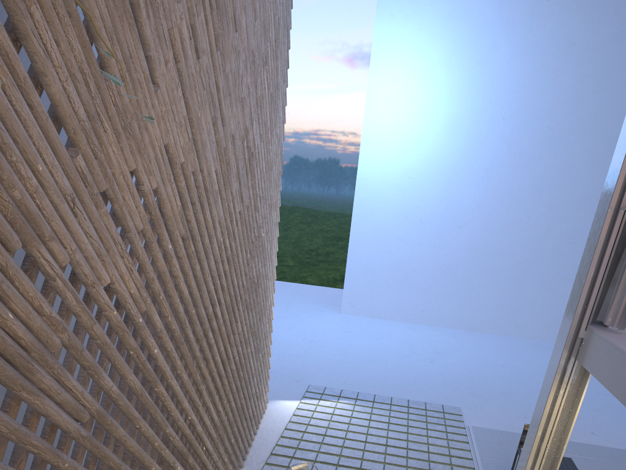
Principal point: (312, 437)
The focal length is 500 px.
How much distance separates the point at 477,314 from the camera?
8289 mm

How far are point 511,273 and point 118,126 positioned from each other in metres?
7.90

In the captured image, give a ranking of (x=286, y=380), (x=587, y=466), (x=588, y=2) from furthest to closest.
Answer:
(x=588, y=2)
(x=286, y=380)
(x=587, y=466)

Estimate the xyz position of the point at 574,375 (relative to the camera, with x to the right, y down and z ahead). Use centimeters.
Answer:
(128, -30, 246)

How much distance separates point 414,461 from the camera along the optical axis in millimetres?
3952

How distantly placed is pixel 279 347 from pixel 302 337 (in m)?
0.66

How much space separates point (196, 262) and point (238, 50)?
103 cm

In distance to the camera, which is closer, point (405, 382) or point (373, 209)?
point (405, 382)

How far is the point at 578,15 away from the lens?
6533 millimetres

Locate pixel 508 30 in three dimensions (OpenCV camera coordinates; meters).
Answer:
(2.62, -5.43, 6.72)

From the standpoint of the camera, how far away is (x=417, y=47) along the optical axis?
697 cm

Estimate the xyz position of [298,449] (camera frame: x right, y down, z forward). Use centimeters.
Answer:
(-11, 9, 396)

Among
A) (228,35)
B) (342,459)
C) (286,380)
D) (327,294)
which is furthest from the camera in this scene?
(327,294)

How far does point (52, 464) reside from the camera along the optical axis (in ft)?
3.48

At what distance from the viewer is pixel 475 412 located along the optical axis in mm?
5047

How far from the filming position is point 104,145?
3.63 feet

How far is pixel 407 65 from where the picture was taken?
707 cm

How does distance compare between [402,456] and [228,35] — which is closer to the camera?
[228,35]

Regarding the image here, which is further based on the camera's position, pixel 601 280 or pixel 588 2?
pixel 588 2

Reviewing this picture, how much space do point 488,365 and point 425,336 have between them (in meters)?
1.42

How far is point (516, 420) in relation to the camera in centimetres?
498

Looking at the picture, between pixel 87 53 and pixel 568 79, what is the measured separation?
320 inches

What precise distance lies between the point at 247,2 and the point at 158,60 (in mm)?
1254
